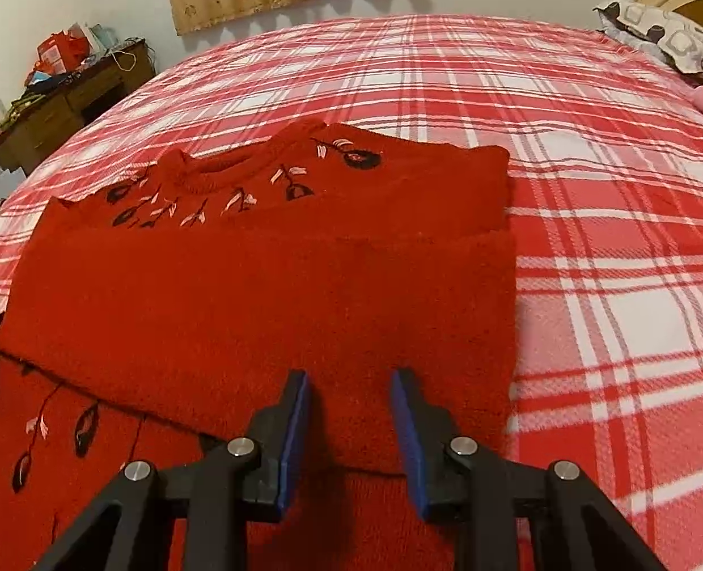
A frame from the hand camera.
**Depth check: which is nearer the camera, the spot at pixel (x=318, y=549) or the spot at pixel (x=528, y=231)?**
The spot at pixel (x=318, y=549).

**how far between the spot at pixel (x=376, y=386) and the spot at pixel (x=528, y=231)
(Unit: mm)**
123 mm.

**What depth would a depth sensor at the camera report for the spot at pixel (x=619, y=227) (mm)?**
161 mm.

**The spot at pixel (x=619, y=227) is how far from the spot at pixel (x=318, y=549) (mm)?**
221 mm.

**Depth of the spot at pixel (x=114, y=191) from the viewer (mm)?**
284 mm.

